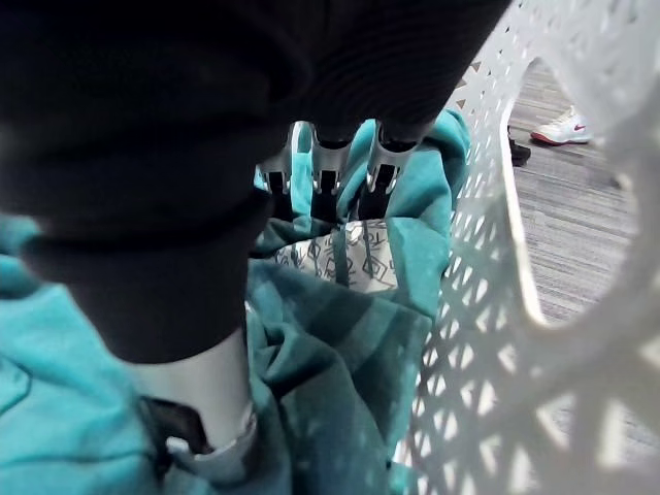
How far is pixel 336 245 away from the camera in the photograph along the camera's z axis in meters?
0.153

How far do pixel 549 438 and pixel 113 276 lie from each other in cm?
9.7

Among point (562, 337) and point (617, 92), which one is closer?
point (562, 337)

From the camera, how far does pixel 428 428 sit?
11.7cm

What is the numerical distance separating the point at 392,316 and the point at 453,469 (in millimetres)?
52

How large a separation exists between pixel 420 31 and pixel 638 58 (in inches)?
3.66

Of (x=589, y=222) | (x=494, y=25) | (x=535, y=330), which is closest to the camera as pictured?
(x=494, y=25)

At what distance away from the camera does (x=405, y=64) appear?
0.063 metres

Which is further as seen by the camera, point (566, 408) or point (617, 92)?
point (617, 92)

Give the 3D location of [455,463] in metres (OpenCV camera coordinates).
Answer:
(0.043, 0.066, 0.101)

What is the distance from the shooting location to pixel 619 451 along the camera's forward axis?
0.164 ft

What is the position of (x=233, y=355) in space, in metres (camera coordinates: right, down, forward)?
(-0.020, 0.022, 0.072)

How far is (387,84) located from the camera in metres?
0.066

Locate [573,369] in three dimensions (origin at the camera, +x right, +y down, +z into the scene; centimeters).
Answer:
(6.2, 2.7, 7.6)

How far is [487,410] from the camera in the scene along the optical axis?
0.097m

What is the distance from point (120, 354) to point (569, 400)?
0.104 metres

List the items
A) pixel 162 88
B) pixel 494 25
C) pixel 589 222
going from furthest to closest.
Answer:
pixel 589 222, pixel 494 25, pixel 162 88

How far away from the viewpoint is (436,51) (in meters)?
0.063

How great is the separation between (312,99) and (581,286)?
87.5 cm

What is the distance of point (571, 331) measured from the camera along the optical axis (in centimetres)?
7.8

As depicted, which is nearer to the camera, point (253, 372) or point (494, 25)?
point (494, 25)

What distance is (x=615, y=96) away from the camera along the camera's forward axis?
0.336 feet

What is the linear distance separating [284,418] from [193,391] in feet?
0.148
